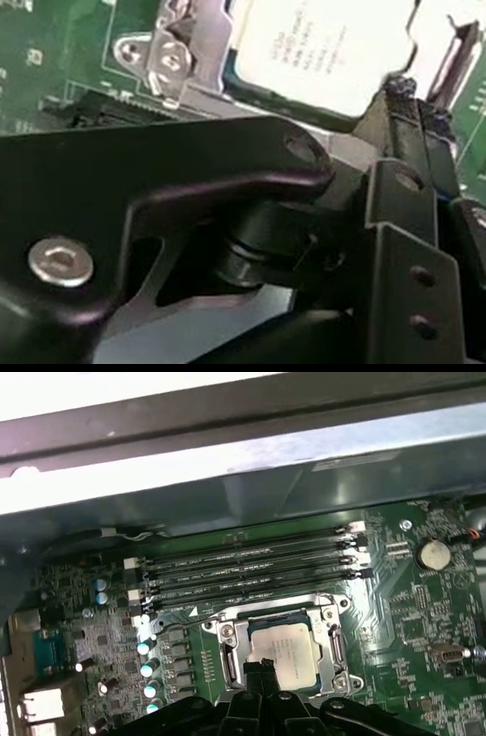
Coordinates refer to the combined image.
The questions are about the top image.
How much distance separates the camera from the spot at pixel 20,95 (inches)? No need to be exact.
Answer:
9
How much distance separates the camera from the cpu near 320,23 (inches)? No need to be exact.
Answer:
7
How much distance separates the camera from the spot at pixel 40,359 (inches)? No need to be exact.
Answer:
3
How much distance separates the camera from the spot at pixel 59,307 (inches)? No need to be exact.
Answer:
3
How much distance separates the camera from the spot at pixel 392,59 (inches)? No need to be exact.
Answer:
7
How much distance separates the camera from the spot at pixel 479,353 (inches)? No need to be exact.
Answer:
4
